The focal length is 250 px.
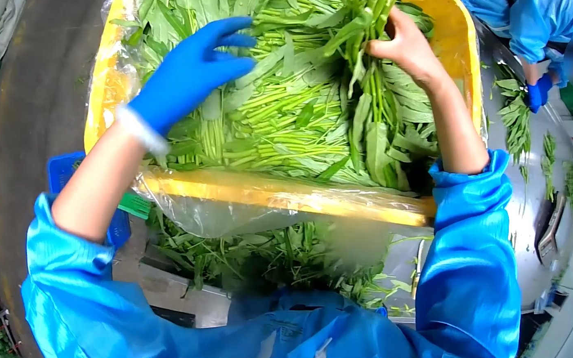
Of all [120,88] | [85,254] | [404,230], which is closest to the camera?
[85,254]

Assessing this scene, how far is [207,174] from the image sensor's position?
317mm

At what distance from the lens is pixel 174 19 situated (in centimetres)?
30.2

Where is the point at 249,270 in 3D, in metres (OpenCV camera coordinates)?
(-0.082, 0.209, 0.545)

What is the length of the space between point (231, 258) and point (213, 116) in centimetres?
32.8

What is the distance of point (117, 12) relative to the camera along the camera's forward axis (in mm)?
243

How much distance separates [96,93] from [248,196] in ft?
0.829

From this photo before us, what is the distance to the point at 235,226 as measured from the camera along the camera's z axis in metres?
0.280

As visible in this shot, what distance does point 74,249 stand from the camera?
0.177m

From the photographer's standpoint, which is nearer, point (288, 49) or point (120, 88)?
point (120, 88)

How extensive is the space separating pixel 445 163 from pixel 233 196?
0.944 ft

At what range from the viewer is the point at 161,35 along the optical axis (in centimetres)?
30.1

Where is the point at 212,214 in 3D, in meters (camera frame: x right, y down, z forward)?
(-0.085, 0.041, 0.280)

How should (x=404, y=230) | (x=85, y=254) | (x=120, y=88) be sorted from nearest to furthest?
(x=85, y=254) < (x=120, y=88) < (x=404, y=230)

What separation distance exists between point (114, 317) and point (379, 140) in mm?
443

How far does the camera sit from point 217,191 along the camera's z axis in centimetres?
29.2

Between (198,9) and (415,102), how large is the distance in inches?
15.84

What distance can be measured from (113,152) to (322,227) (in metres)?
0.415

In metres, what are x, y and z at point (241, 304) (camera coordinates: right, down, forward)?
(-0.095, 0.286, 0.514)

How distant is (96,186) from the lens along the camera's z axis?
0.603ft

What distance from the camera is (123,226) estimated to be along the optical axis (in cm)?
125.0

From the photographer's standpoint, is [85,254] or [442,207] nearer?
[85,254]

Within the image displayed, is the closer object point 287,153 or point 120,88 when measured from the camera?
point 120,88
